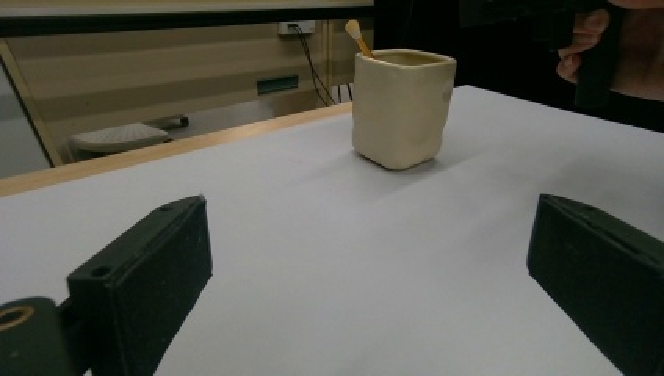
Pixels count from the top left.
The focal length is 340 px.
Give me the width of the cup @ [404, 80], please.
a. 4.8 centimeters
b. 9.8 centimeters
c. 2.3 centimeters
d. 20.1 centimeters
b
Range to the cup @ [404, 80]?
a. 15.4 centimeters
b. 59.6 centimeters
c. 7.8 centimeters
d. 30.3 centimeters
d
